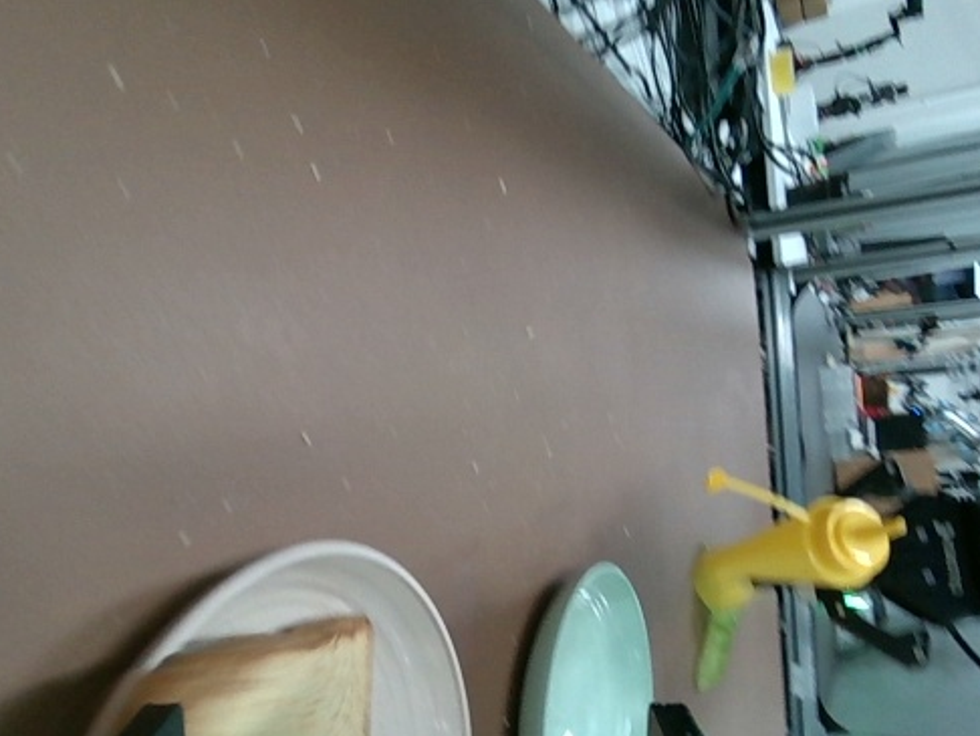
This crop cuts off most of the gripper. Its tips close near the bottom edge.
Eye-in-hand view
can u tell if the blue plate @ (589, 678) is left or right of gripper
right
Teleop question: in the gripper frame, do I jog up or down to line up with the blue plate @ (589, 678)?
The gripper should go down.
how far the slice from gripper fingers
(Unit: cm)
The slice is 6.8 cm away.
